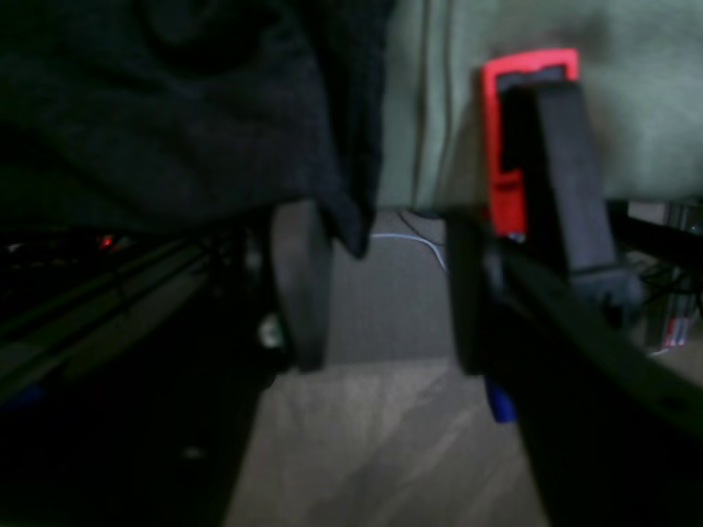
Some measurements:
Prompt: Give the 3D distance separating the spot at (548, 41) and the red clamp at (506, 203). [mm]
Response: roughly 50 millimeters

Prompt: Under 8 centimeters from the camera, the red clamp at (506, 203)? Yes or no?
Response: No.

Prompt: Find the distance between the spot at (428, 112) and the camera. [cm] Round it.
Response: The spot at (428, 112) sits about 13 centimeters away.

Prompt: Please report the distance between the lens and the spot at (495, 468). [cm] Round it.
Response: Maybe 106 centimeters.

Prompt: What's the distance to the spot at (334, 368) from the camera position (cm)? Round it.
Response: 100 centimeters from the camera.

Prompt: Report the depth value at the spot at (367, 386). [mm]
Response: 1007 millimeters or so.

